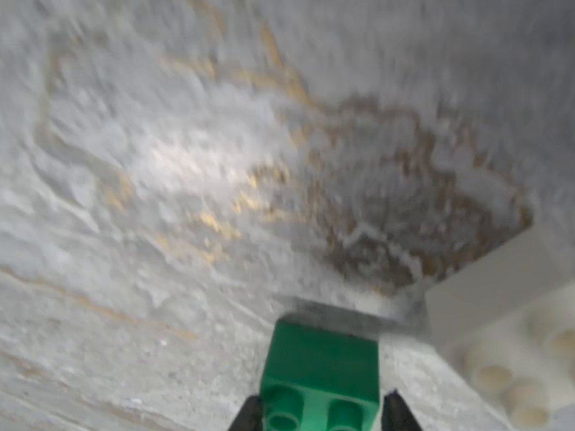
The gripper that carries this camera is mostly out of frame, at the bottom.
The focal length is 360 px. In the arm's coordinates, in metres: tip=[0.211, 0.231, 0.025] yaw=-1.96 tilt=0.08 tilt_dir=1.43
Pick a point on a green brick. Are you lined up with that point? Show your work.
Green brick: at (319, 384)
Where the gripper would land: (329, 417)
Gap right in the picture ≈ -0.003 m
Gap up in the picture ≈ 0.006 m
Picture right, in the arm's axes = (cos(yaw), sin(yaw)) = (cos(-1.96), sin(-1.96)) = (-0.379, -0.925)
Picture up, in the arm's axes = (-sin(yaw), cos(yaw)) = (0.925, -0.379)
Move = gap right × picture right + gap up × picture up = -0.003 × (-0.379, -0.925) + 0.006 × (0.925, -0.379) = (0.007, 0.001) m
New position = tip + move = (0.211, 0.231) + (0.007, 0.001) = (0.218, 0.232) m
Length of the move = √(0.007² + 0.001²) = 0.007 m
Lined up (within 0.02 m)? 0.007 < 0.02, so yes
